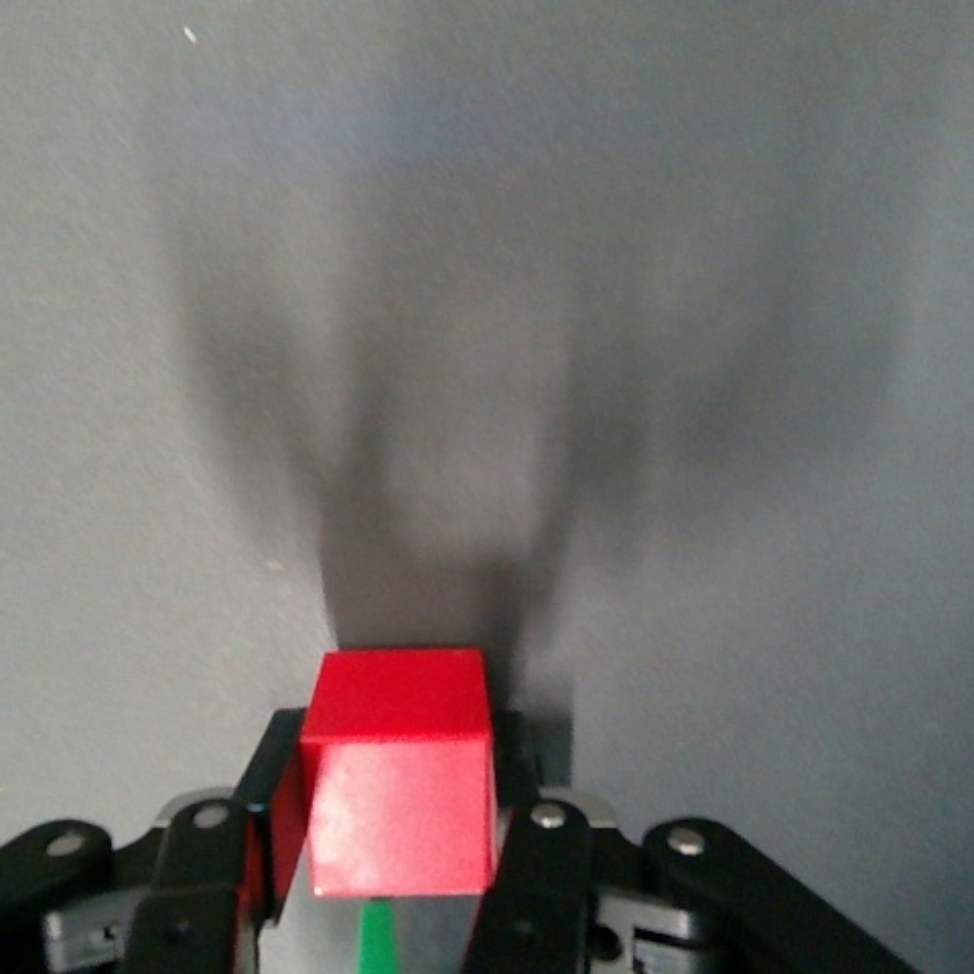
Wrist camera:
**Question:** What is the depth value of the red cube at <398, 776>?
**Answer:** 13.7 centimetres

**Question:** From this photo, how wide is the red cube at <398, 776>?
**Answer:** 3.2 centimetres

